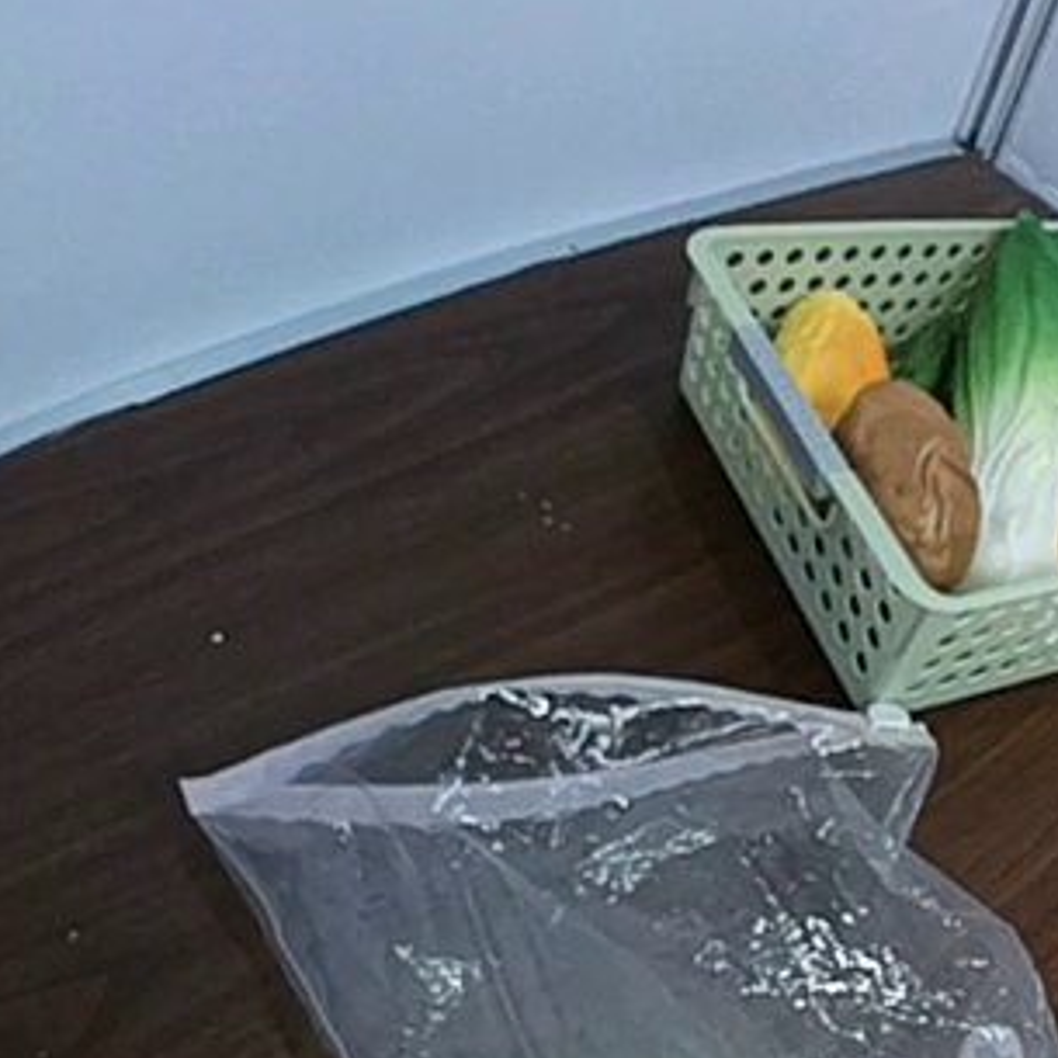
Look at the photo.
Which side edge of the image, left or right, would the green basket seen at (917, 646) reach first if pushed sideways along the shortest route out?
Right.

Trimming one side off the image so that the green basket seen at (917, 646) stays in, which side goes, the left or right?
Left.

